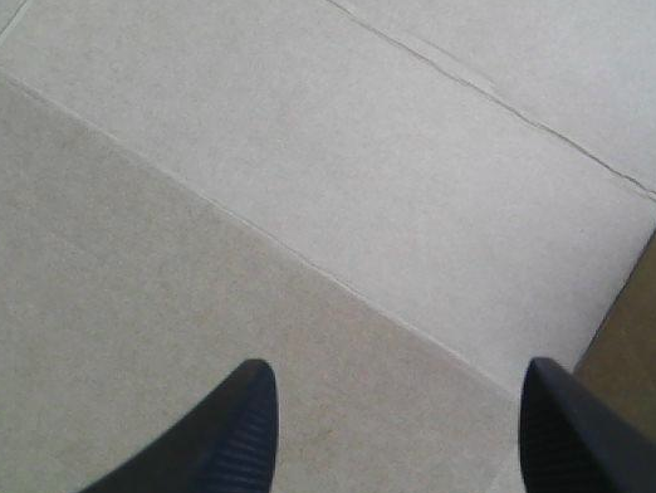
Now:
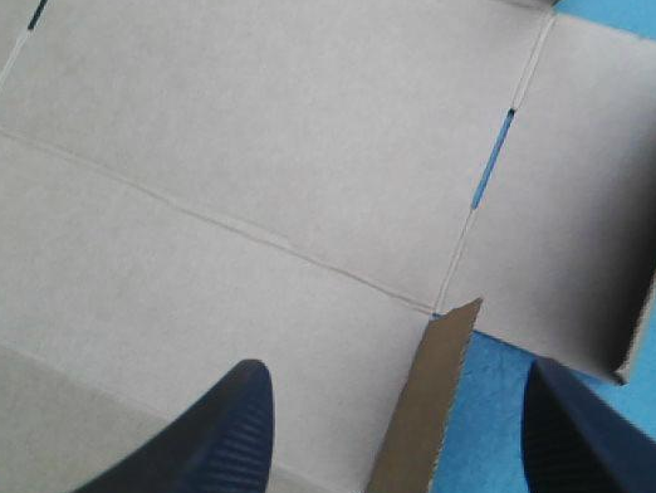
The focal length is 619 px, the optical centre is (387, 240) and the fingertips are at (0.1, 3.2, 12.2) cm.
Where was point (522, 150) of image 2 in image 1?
out of view
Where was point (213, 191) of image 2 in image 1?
[403, 3]
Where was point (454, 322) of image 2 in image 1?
out of view
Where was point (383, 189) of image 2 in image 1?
[632, 30]
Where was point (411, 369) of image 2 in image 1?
[632, 272]
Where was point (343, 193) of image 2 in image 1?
[576, 28]
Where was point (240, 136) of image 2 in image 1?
out of view
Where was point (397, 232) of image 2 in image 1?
[641, 92]
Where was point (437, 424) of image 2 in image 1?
out of view
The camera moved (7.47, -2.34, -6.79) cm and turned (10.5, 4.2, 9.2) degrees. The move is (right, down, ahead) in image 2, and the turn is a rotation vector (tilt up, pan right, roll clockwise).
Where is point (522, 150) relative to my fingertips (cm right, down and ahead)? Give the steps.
Same point in image 1: out of view, so can't triangulate
Depth ≈ 35.3 cm
Right of the camera = (x − centre x) × depth ÷ focal length = (522 − 387) × 35.3 ÷ 619 = 7.7 cm
Down from the camera = (y − centre y) × depth ÷ focal length = (150 − 240) × 35.3 ÷ 619 = -5.1 cm
Offset = (right, down, depth) − fingertips = (7.7, -5.1, 35.3) − (0.1, 3.2, 12.2) = (7.6, -8.3, 23.1) cm
Between the fingers? no
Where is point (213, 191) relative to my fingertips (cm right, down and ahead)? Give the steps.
Same point in image 1: (403, 3)
Lens distortion: small
Corrected for the turn = (403, 3) rotated by (-10.5, -4.2, -9.2) degrees = (331, 129)
Disparity in x = 331 − 213 = 118 px
Pixels from centre = 331 − 387 = -56 px
Depth = (focal length × move right − pixels from centre × move ahead) ÷ disparity = (619 × 7.47 − (-56) × (-6.79)) ÷ 118 = (4623.93 − 380.24) ÷ 118 = 4243.69 ÷ 118 = 36.0 cm
Right of the camera = (x − centre x) × depth ÷ focal length = (213 − 387) × 36.0 ÷ 619 = -10.1 cm
Down from the camera = (y − centre y) × depth ÷ focal length = (191 − 240) × 36.0 ÷ 619 = -2.8 cm
Offset = (right, down, depth) − fingertips = (-10.1, -2.8, 36.0) − (0.1, 3.2, 12.2) = (-10.2, -6.0, 23.8) cm
Between the fingers? no
